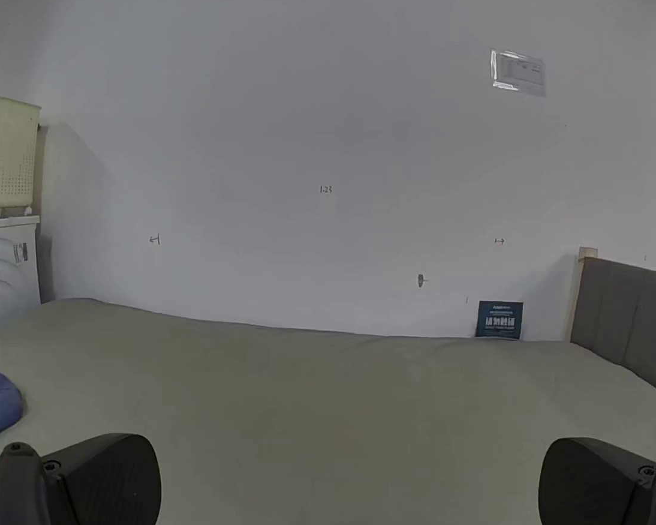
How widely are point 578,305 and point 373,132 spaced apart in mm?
935

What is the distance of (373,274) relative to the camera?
3.719 ft

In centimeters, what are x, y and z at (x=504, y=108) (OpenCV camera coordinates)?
(61.4, -55.3, 102.1)

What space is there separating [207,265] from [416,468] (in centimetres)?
97.7

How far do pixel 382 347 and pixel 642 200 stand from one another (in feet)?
4.092

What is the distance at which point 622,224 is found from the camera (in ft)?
3.330

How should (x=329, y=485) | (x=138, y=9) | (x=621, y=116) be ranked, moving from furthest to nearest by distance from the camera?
1. (x=138, y=9)
2. (x=621, y=116)
3. (x=329, y=485)

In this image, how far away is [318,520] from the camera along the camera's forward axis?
34.8 cm

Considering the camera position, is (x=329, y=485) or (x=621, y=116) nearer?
(x=329, y=485)

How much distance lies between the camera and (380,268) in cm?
112.9

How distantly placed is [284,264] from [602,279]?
3.496 ft

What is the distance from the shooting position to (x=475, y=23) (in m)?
0.985

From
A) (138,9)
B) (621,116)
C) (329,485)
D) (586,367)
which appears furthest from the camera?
(138,9)

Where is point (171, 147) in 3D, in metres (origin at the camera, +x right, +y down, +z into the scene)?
(-0.586, -0.425, 1.145)

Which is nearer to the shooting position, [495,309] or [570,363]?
[570,363]

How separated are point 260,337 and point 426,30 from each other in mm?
1196

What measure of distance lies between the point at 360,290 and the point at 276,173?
1.598 feet

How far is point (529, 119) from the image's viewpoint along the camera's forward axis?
101.5 cm

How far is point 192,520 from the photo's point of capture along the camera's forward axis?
322 millimetres

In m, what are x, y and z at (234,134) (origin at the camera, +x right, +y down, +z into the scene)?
(-0.330, -0.446, 1.119)

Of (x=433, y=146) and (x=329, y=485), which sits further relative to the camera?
(x=433, y=146)

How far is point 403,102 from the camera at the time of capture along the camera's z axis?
1055 millimetres

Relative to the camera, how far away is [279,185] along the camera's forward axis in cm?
112.5
